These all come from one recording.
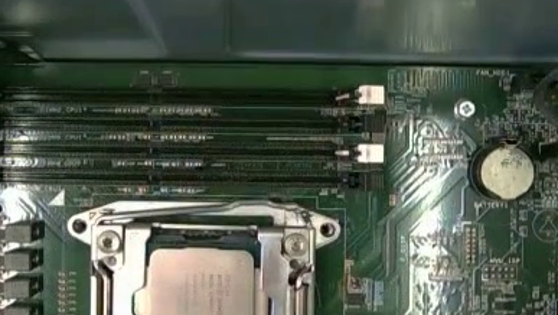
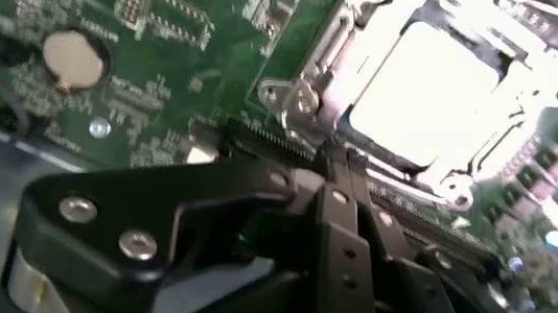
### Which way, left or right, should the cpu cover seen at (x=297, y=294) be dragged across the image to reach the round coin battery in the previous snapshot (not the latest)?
Right

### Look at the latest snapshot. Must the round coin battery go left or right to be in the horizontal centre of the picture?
Right

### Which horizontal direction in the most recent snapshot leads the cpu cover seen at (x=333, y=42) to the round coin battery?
Left

